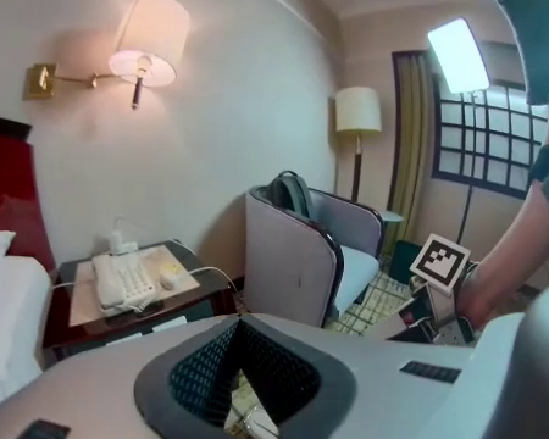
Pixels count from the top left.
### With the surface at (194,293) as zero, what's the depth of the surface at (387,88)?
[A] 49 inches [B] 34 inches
[A]

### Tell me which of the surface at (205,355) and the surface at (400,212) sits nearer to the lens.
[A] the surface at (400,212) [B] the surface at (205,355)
[B]

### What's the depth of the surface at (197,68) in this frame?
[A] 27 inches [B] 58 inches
[A]

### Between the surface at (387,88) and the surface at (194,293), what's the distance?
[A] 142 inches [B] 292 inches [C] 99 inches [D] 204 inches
[C]

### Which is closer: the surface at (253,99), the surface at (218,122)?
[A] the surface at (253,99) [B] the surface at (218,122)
[B]

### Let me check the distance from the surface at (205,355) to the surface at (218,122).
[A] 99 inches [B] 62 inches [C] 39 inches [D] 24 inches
[C]

